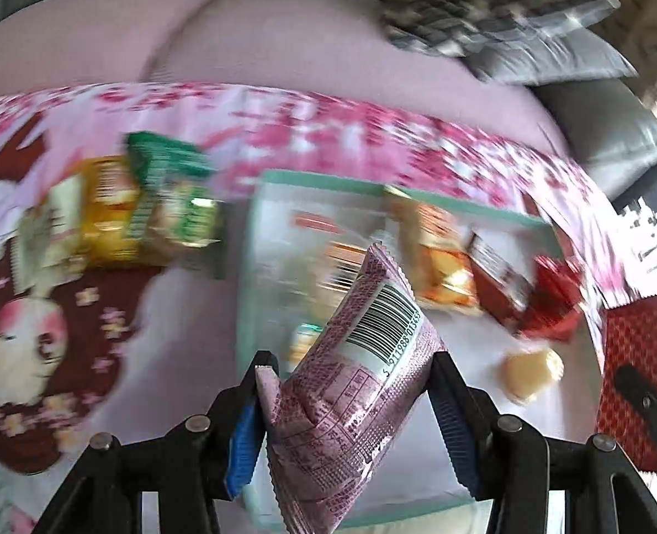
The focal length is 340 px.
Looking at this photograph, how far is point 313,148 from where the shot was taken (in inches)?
12.11

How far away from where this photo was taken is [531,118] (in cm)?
49.6

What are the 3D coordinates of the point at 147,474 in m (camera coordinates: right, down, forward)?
(-0.046, 0.051, 0.064)

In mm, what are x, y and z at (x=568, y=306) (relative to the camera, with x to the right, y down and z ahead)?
(195, 32, 225)

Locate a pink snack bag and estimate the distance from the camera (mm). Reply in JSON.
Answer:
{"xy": [351, 390], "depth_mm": 97}

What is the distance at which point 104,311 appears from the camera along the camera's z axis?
190mm

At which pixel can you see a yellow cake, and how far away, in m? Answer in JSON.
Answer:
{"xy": [531, 372], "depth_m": 0.209}

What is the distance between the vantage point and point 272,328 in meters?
0.191

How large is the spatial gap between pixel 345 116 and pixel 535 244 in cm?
25.0

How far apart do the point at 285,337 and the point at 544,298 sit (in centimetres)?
21.6

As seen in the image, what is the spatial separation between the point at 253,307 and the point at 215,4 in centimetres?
68.6

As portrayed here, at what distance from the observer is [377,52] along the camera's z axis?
0.437 m

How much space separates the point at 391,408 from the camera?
102 millimetres

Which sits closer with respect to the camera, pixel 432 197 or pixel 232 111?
pixel 432 197

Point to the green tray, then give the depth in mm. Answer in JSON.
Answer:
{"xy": [247, 280], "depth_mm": 193}

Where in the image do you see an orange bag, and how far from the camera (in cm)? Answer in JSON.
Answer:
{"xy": [443, 263], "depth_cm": 22.3}

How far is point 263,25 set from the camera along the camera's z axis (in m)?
0.427

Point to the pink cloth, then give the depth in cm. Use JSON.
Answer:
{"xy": [75, 313], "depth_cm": 18.3}

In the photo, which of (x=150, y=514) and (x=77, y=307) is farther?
(x=77, y=307)

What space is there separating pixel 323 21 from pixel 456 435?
1.979ft

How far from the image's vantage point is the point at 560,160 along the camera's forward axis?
1.507 feet

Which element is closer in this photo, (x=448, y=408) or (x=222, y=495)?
(x=222, y=495)
